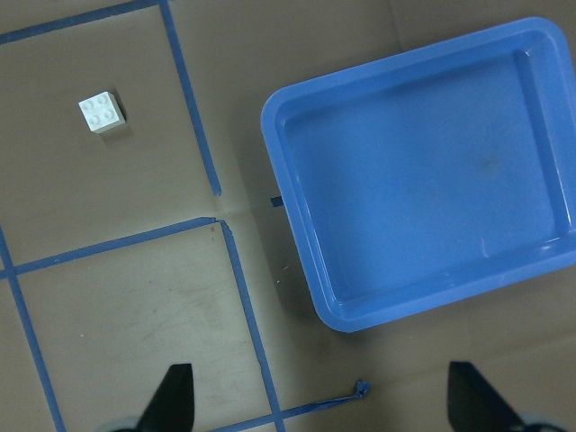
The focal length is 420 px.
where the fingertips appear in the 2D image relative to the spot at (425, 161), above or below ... below
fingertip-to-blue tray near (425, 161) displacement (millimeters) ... 134 to the right, 87 up, 301 forward
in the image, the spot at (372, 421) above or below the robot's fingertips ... below
